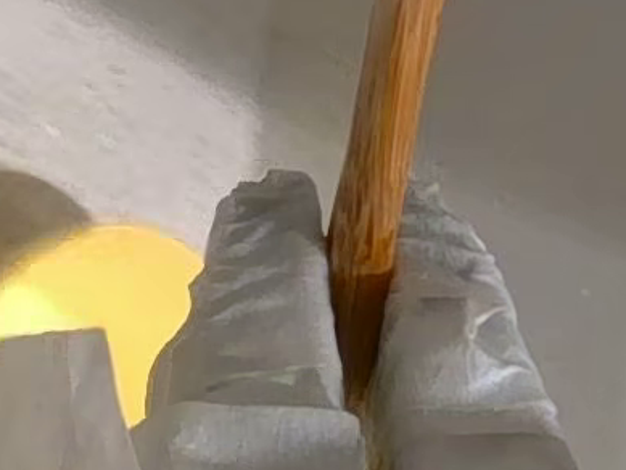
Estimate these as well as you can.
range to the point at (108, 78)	0.279 m.
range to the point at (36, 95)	0.254 m.
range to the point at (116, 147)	0.281 m.
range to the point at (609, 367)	0.304 m.
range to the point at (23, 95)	0.251 m.
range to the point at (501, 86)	0.330 m.
